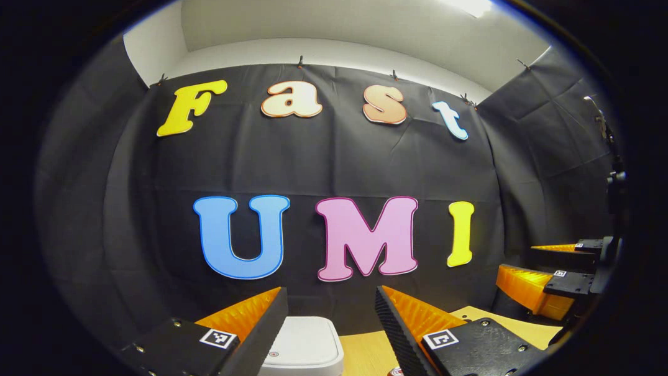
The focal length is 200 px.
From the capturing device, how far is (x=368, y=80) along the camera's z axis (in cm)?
76.5

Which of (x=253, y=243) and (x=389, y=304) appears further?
(x=253, y=243)

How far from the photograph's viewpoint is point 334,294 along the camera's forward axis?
589 millimetres

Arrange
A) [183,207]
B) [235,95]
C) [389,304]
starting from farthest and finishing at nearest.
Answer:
[235,95] → [183,207] → [389,304]

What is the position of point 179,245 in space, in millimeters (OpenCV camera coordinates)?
(-561, 217, 529)

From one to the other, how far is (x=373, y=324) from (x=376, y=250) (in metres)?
0.356

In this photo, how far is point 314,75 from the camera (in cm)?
74.4

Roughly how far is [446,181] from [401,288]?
1.620 feet

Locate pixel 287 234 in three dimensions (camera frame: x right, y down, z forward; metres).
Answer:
(-0.150, 0.168, 0.607)

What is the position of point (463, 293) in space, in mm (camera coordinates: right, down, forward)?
(584, 512, 623)

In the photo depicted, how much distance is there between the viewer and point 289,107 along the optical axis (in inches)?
27.40

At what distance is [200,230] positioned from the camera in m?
0.547

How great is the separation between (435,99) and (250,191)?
3.054 feet

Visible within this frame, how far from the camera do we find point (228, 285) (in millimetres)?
536

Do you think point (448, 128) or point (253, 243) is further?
point (448, 128)

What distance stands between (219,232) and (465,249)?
938 millimetres

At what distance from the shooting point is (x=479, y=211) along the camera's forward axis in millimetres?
688

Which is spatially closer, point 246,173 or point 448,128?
point 246,173

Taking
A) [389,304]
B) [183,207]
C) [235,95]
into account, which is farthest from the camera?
[235,95]

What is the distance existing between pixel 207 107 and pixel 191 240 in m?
0.611

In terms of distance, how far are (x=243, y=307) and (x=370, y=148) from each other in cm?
67.0

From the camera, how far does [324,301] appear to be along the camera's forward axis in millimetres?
581

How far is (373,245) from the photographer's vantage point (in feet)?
2.049
